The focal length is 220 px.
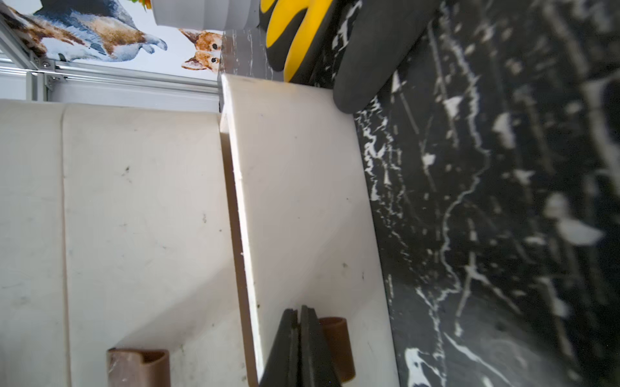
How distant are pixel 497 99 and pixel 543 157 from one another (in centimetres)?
2.3

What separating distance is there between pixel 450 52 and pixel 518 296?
0.288 ft

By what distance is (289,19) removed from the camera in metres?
0.15

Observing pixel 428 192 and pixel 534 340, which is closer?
pixel 534 340

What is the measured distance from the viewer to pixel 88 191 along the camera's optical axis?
0.11 m

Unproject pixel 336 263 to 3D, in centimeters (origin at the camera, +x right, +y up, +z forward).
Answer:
(1.9, -3.3, 11.5)

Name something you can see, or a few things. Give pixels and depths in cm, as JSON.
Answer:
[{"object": "drawer", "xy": [302, 200], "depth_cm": 11.4}, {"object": "brown handle", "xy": [337, 339], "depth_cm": 9.4}]

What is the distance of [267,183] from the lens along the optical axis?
109 mm

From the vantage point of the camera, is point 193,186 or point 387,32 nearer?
point 387,32

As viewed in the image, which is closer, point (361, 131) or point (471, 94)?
point (471, 94)

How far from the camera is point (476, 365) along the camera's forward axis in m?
0.09

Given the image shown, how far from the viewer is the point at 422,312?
0.349 ft

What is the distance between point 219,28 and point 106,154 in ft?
0.74

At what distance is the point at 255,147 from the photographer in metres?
0.11

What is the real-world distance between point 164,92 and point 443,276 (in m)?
0.78

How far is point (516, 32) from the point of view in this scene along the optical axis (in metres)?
0.07

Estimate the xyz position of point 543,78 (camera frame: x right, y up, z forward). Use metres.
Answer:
(0.073, 0.033, 0.065)

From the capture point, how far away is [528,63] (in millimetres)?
67
